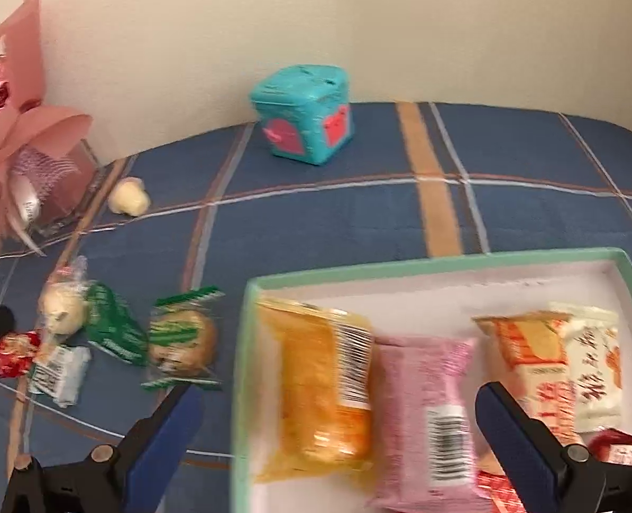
Give the 3D distance separating the surface at (527,460) and the surface at (157,166). (in inches) Round it.
Answer: 19 inches
how far away is the surface at (207,481) from the surface at (463,94)
(in inches) Round it.
Answer: 20 inches
For my depth test, please say which of the surface at (258,195) and the surface at (463,94) is the farther object.
Answer: The surface at (463,94)
Quick one: depth of the surface at (418,280) (inches)? Round it.
Answer: 8 inches
